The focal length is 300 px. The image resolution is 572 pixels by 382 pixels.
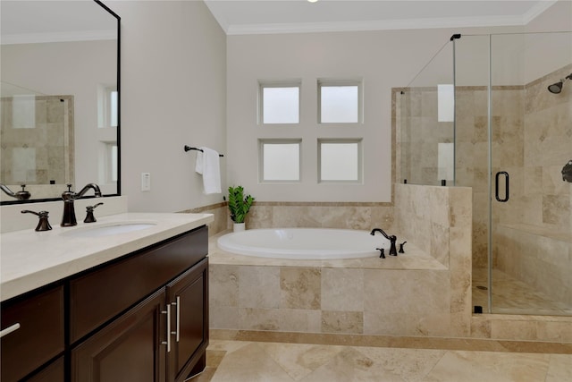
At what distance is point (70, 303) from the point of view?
2.30 feet

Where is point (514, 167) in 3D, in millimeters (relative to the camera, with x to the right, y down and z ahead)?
(2025, -206, 2672)

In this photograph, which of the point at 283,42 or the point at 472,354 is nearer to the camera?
the point at 472,354

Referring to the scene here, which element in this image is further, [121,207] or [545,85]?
[545,85]

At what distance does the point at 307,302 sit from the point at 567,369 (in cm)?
147

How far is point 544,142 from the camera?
261 cm

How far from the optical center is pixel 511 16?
3057 millimetres

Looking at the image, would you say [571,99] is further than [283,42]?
No

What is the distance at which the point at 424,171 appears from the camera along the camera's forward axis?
2609mm

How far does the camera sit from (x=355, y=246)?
9.73ft

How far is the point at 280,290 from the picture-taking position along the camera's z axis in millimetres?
2010

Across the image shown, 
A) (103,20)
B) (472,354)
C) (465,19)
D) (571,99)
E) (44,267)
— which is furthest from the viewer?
(465,19)

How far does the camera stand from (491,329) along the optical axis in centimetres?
194

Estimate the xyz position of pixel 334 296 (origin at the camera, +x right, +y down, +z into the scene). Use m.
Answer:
(0.32, 0.69, 1.98)

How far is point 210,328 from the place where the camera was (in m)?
2.04

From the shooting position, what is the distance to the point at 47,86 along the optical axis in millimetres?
1211

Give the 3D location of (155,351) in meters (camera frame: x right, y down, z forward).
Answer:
(-0.47, 0.57, 1.08)

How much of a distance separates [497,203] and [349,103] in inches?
70.4

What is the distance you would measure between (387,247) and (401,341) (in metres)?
0.68

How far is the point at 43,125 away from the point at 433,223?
238 cm

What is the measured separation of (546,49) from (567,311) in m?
2.09

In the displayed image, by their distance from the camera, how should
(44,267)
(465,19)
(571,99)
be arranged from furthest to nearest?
(465,19)
(571,99)
(44,267)

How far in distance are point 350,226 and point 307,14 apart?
2217 mm
